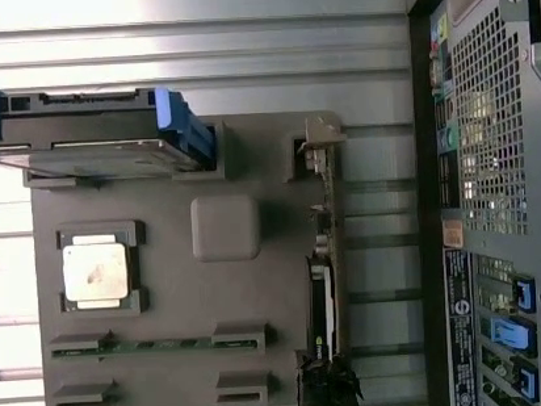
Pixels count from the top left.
> Depth check: which is nearer the camera, the gpu seen at 324,288 or the surface at 473,325?
the gpu seen at 324,288
> What distance is the surface at 28,235 from the camera at?
around 38 centimeters
> What's the camera's distance to the surface at 0,11?
around 38 centimeters
> depth from camera for the surface at 401,7
around 37 centimeters
> Determine whether the surface at 284,21 is located at a distance greater than 30 centimeters from the camera.
yes
> At what distance from the camera does the surface at 105,306 appear?
around 36 centimeters
> Depth reading at the surface at 374,59?
around 37 centimeters
